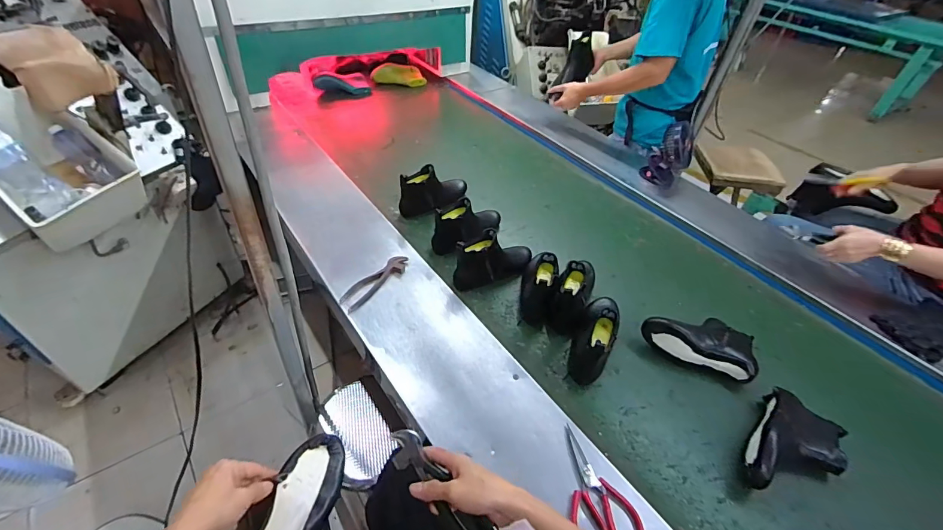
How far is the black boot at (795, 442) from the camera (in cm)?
75.0
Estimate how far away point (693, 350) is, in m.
0.867
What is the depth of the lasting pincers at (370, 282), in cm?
97.0
